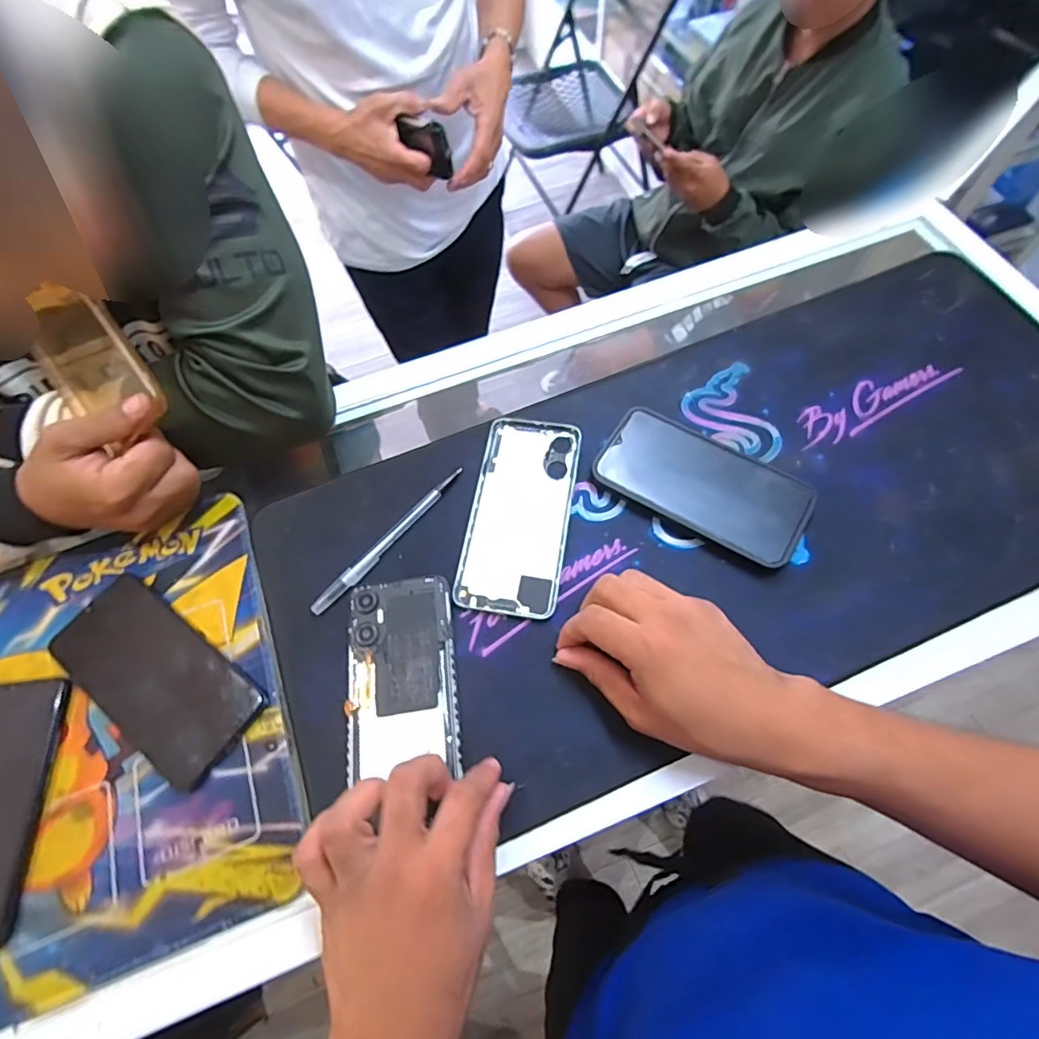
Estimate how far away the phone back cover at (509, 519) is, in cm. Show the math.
Edges: (533, 421), (501, 616)
True size across the view ≈ 15.6 cm
Size in pixels = √((533 - 501)² + (616 - 421)²) = 198 px
Focal length ≈ 530 px
Distance from the camera = focal length × true size / size in pixels = 530 × 15.6 / 198 = 41.8 cm
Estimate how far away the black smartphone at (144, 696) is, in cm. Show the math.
Edges: (85, 607), (229, 751)
True size across the view ≈ 14.7 cm
Size in pixels = √((229 - 85)² + (751 - 607)²) = 204 px
Distance from the camera = focal length × true size / size in pixels = 530 × 14.7 / 204 = 38.2 cm
